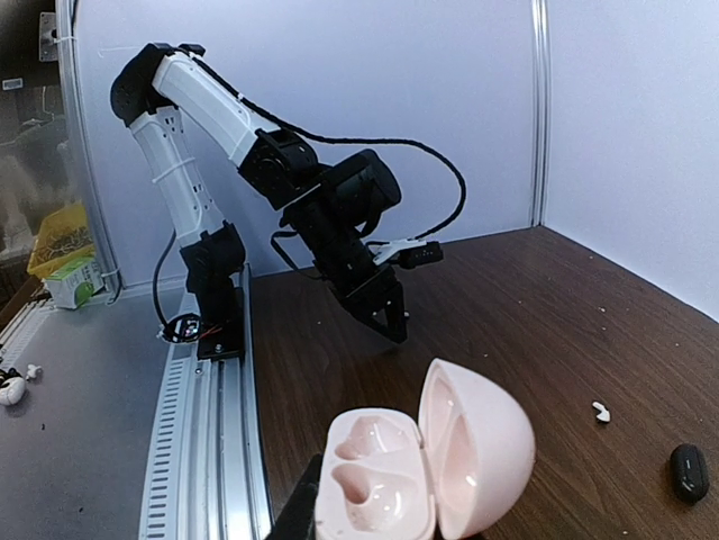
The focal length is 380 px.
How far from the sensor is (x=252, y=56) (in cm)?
60.7

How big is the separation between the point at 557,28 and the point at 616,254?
0.540 meters

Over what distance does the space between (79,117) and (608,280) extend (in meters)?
1.036

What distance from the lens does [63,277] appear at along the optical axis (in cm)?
60.7

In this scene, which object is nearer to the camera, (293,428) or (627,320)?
(293,428)

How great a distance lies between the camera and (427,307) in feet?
1.913

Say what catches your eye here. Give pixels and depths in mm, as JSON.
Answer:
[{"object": "open pink charging case", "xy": [418, 473], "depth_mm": 72}]

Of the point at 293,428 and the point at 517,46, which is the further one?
the point at 517,46

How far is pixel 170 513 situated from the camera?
26.9 cm

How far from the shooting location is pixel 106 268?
0.659 metres

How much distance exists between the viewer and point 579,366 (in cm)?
42.2

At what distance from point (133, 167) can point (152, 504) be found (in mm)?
591

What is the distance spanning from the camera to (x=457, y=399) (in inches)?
2.83

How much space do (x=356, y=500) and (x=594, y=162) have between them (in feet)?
2.828

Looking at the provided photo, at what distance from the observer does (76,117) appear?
53.5 centimetres

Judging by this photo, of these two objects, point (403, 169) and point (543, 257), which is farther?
point (403, 169)

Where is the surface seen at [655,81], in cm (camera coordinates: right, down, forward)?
(53.9, -34.4, 50.4)

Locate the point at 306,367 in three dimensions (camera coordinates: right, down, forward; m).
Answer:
(-0.074, 0.126, 0.469)
